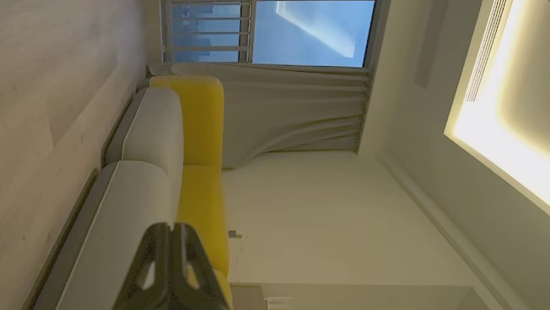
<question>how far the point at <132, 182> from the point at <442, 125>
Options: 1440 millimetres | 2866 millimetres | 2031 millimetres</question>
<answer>2866 millimetres</answer>
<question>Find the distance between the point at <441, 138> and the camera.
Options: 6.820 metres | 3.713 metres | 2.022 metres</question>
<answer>3.713 metres</answer>
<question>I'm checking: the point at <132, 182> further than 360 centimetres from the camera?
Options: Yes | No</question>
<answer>No</answer>
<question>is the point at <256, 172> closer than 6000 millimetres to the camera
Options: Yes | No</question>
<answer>Yes</answer>
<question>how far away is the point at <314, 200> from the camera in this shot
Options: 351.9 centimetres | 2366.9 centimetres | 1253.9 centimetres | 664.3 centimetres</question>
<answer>351.9 centimetres</answer>
